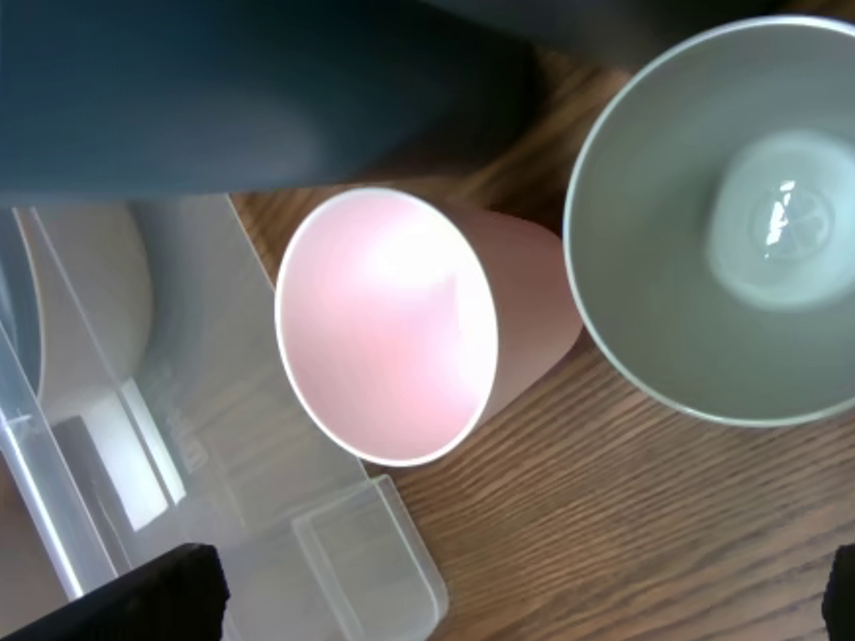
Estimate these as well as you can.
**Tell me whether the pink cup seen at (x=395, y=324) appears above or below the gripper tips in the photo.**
In the photo, the pink cup seen at (x=395, y=324) is above the gripper tips.

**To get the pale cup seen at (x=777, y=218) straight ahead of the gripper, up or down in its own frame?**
It's up.

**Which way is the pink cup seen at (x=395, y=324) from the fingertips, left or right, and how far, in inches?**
Should be 1.6 inches left.

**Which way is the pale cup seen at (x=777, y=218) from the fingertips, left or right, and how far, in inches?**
Should be 3.1 inches right.

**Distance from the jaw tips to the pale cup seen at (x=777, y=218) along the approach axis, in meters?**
0.120 meters more.

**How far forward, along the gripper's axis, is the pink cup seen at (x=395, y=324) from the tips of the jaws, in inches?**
Around 4.8 inches to go.

